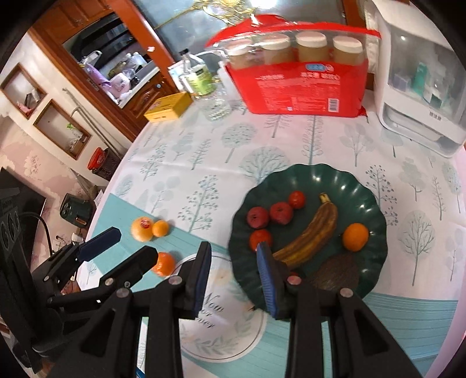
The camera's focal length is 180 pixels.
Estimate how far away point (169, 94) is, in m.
1.429
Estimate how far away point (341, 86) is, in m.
0.239
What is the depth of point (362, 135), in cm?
28.1
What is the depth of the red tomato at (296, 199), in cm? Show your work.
Physical size ≈ 2.7 cm
Opposite edges: (296, 190), (296, 208)
Size in pixels = 208 - 190 = 18 px
Depth = focal length * physical size / size in pixels = 180 * 2.7 / 18 = 27.0 cm
